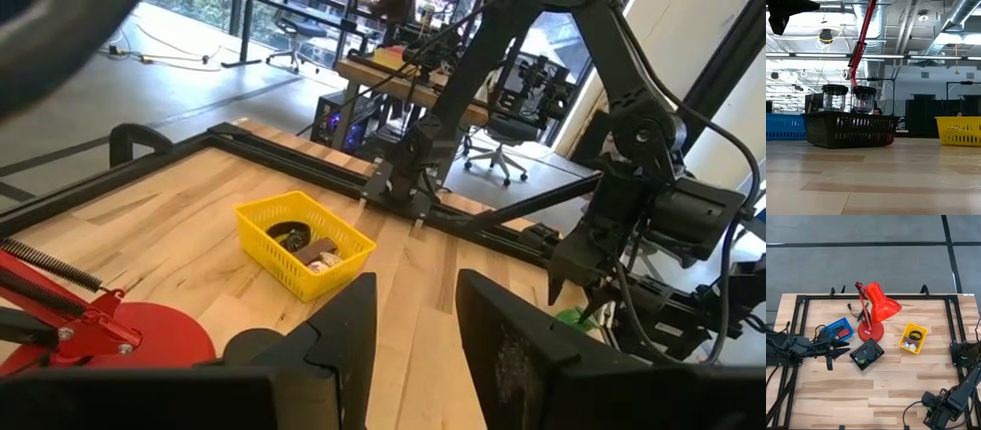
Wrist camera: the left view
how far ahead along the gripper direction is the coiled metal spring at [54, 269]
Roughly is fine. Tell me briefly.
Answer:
Around 13 cm to go.
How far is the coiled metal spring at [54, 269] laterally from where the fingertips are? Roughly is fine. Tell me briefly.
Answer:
From here, 23 cm to the left.
